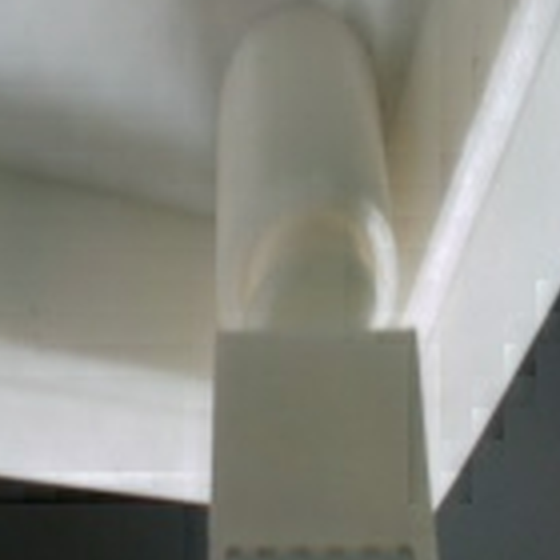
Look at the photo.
**Question:** I'm trying to figure out if the spot at (54, 130) or the spot at (334, 478) is closer to the camera. Which?
**Answer:** The spot at (334, 478)

**Question:** Identify whichever of the spot at (10, 194) and the spot at (270, 334) lies farther from the camera.
**Answer:** The spot at (10, 194)

**Question:** At what distance from the camera does the spot at (310, 226) appear (centimetres)?
**Answer:** 10.4 cm

**Question:** Find the distance between the spot at (558, 198) and the camera. [centimetres]
**Answer:** 10.9 cm

**Question:** How far does the spot at (54, 362) lie from the point of view of this shot (centimetres)?
**Answer:** 12.2 cm

